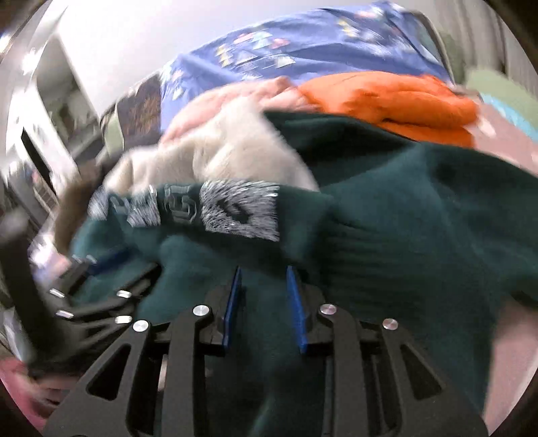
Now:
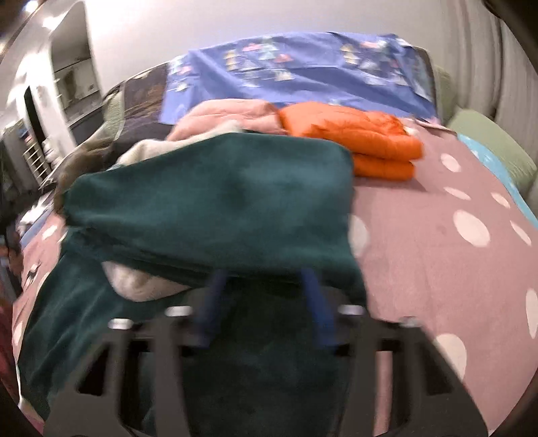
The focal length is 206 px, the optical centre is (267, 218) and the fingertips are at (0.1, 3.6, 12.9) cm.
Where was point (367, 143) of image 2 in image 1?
[424, 108]
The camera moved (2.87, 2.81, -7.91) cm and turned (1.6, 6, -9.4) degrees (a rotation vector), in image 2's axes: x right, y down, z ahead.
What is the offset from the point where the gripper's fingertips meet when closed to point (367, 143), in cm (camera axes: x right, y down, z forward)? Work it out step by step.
In image 1: (424, 108)
Lens distortion: too large to triangulate
Depth ≈ 25.7 cm
Right of the camera ≈ 14.4 cm
Down from the camera ≈ -10.8 cm
Offset = (right, down, depth) - fingertips = (14.4, -10.8, 25.7) - (0.1, 3.6, 12.9) = (14.3, -14.4, 12.8) cm
If I closed now, would that point be between the fingertips? no
